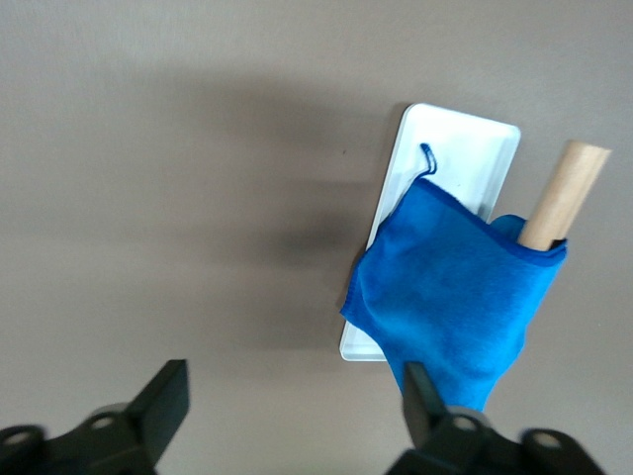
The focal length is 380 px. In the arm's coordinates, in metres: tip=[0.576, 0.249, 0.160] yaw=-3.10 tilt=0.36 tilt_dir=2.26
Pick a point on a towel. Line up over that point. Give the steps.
Towel: pixel (447, 292)
Spot straight below the gripper: (260, 244)
Gap right in the picture ≈ 0.112 m
Gap up in the picture ≈ -0.007 m
Picture right, in the arm's axes = (cos(yaw), sin(yaw)) = (cos(-3.10), sin(-3.10)) = (-0.999, -0.042)
Picture up, in the arm's axes = (-sin(yaw), cos(yaw)) = (0.042, -0.999)
Move = gap right · picture right + gap up · picture up = 0.112 · (-0.999, -0.042) + (-0.007) · (0.042, -0.999) = (-0.112, 0.002) m
New position = tip + move = (0.576, 0.249) + (-0.112, 0.002) = (0.464, 0.251) m
Length of the move = √((-0.112)² + 0.002²) = 0.112 m
Lined up to begin with (within 0.02 m)? 0.112 ≥ 0.02, so no
